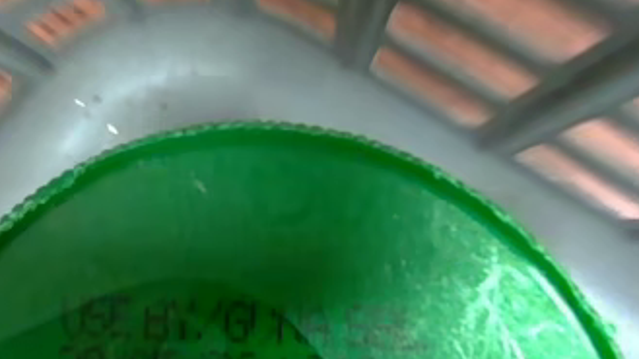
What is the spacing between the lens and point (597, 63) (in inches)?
3.62

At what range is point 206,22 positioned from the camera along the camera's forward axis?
0.15 m

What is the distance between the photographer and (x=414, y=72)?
5.25 inches

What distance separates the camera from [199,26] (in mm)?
153

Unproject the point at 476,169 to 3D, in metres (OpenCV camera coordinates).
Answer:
(0.036, -0.003, 0.150)

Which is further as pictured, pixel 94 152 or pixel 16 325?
pixel 94 152

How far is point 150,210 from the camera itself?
6.1 cm

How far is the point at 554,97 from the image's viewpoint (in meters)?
0.11

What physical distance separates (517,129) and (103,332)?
3.76 inches

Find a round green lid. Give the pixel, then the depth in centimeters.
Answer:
(261, 309), 5.9 centimeters

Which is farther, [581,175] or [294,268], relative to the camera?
[581,175]

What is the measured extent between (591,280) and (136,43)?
0.12 meters

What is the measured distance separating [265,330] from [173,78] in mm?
112

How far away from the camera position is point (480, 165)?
150mm

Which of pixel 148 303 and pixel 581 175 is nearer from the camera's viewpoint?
pixel 148 303

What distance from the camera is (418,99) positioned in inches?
5.68

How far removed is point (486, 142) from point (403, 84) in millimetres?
23

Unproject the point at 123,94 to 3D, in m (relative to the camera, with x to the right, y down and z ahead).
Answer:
(-0.051, -0.022, 0.158)
